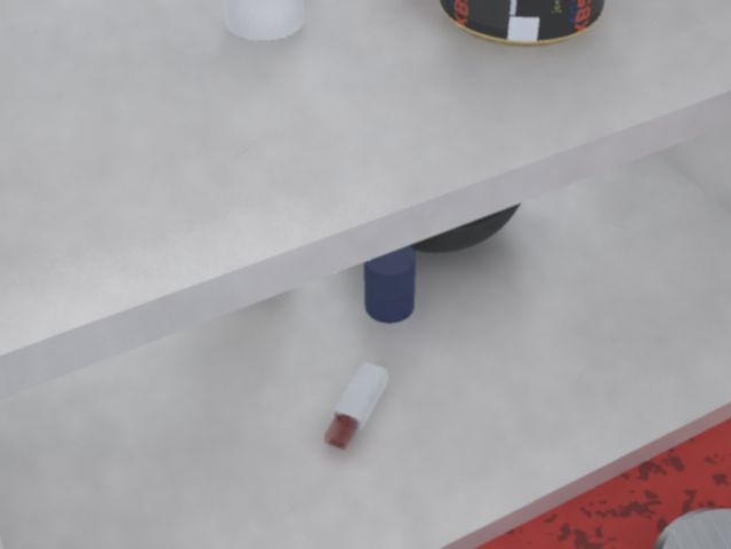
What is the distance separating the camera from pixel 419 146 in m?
0.35

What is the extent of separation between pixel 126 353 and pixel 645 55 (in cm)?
33.2

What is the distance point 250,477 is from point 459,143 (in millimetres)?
239

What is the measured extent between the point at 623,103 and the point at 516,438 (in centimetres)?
22.0

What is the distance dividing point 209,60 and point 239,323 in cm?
23.1

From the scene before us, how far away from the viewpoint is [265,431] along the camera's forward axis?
1.758 ft

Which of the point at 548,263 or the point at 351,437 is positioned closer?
the point at 351,437

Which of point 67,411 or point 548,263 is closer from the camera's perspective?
point 67,411

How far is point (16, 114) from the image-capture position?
36.6 cm

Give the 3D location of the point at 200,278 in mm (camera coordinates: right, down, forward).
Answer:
(-49, 1, 304)

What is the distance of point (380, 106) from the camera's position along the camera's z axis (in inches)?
14.43

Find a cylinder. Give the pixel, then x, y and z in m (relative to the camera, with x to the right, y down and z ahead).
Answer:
(391, 286), at (0.014, 0.007, 0.570)

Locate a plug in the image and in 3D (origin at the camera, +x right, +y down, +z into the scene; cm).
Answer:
(356, 405), at (-0.4, 6.8, 53.2)

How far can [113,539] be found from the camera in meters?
0.49

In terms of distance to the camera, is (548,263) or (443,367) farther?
(548,263)

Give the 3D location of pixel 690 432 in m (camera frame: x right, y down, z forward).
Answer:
(0.174, 0.085, 0.544)

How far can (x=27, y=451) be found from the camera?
0.53m

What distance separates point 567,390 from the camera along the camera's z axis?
1.812 ft

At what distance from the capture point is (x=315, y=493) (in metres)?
0.51
